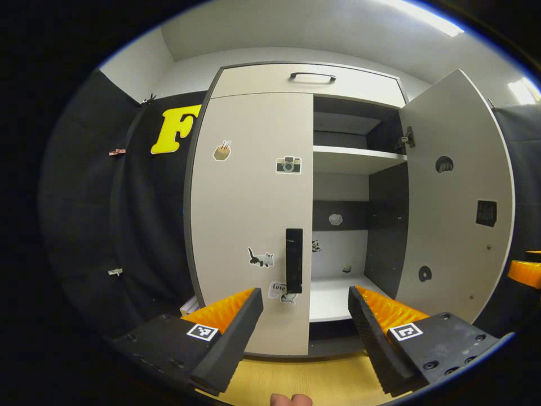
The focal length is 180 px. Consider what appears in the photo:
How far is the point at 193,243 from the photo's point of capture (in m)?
0.35

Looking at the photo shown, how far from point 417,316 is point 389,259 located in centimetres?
44.2

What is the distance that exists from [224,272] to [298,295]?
0.17 metres

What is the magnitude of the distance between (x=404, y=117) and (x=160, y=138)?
3.309 ft

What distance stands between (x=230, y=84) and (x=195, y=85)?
71.5 cm

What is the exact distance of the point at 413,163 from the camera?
297 mm

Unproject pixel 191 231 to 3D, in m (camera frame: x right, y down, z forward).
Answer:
(-0.170, 0.066, 0.355)

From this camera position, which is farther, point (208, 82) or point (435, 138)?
point (208, 82)

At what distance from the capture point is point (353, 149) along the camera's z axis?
349 mm

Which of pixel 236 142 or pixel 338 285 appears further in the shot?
pixel 338 285

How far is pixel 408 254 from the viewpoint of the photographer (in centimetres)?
31.1

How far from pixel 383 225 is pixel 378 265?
6.15 inches

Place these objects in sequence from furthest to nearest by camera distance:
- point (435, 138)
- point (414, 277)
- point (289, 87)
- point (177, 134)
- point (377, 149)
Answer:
point (177, 134), point (377, 149), point (289, 87), point (414, 277), point (435, 138)

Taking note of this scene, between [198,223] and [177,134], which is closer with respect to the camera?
[198,223]

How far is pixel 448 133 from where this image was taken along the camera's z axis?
172mm

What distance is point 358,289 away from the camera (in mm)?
123

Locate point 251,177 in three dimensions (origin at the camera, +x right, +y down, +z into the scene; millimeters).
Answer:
(-38, -54, 344)

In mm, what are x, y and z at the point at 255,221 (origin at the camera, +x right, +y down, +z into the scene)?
(-29, 40, 341)

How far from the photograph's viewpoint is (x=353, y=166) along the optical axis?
1.537 feet

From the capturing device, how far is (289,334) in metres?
0.34

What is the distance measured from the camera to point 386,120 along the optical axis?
403mm

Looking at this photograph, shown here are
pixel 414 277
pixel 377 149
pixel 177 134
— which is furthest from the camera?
pixel 177 134

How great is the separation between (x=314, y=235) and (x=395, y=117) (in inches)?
20.44
